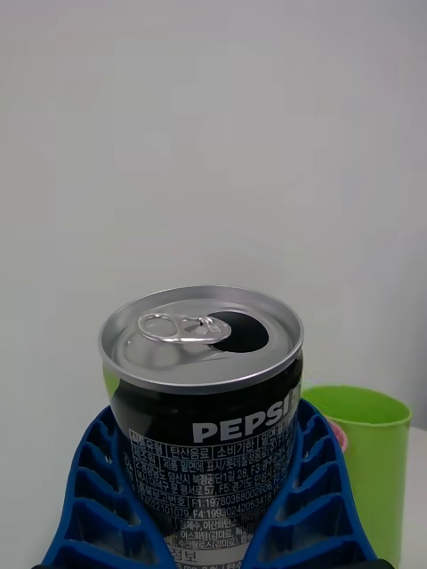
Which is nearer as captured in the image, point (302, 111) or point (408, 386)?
point (302, 111)

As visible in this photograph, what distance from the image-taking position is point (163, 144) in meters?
0.491

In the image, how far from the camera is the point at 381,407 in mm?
562

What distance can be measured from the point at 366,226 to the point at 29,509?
30.17 inches

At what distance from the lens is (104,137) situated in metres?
0.446

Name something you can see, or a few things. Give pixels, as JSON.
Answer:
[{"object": "can", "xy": [203, 392]}]

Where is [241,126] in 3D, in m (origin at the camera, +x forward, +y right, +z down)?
(0.566, 0.048, -0.260)

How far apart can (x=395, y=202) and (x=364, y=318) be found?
0.947 ft

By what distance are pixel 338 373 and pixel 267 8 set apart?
695 millimetres

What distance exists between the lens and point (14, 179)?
393 millimetres

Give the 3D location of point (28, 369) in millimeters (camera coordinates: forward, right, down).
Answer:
(396, -210, 95)

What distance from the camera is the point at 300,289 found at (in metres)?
0.656

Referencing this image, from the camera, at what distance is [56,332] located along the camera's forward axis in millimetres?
412

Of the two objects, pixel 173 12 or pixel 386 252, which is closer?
pixel 173 12

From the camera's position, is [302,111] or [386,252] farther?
[386,252]

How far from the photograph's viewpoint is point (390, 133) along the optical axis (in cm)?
78.9

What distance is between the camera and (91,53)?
43.2cm

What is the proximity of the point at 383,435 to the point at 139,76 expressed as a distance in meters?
0.579
